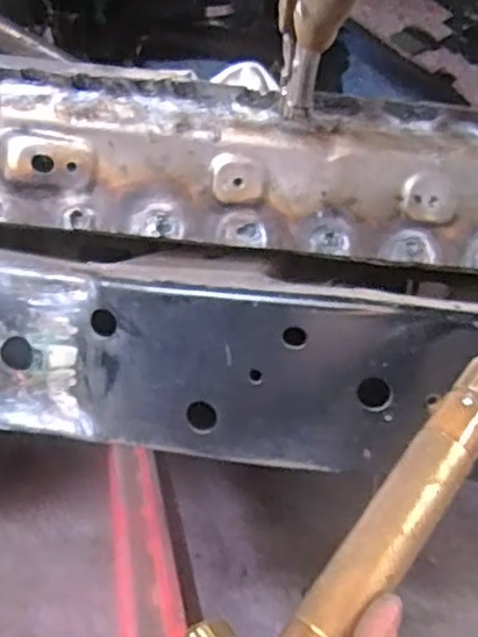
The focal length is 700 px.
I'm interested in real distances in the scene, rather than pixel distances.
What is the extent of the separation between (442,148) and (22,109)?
0.892ft

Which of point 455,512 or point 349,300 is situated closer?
point 349,300

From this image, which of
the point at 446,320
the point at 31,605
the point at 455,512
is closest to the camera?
the point at 446,320

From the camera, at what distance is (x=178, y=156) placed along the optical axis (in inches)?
17.07

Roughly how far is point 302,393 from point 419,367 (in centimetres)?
6.9

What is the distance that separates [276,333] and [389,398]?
76 millimetres

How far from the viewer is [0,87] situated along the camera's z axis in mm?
437

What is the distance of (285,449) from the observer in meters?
0.434

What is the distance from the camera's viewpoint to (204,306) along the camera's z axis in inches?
16.84

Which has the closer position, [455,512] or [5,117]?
[5,117]

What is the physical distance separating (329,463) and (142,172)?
0.702 ft

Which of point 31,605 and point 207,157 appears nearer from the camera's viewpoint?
point 207,157

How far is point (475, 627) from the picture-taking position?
4.156 feet

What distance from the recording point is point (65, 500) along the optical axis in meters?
1.425

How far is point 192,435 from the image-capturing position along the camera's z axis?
445mm

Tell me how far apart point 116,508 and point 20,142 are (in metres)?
0.853

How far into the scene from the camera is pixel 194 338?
0.429m

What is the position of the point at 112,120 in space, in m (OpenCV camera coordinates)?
(-0.082, -0.128, 0.433)

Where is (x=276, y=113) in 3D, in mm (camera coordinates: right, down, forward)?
(24, -131, 430)

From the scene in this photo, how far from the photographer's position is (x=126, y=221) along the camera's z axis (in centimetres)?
44.7

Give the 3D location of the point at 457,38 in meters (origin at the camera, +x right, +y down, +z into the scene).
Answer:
(0.533, -0.681, 1.632)

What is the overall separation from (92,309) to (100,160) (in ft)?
0.315

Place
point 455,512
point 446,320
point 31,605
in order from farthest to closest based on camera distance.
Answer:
point 455,512 → point 31,605 → point 446,320
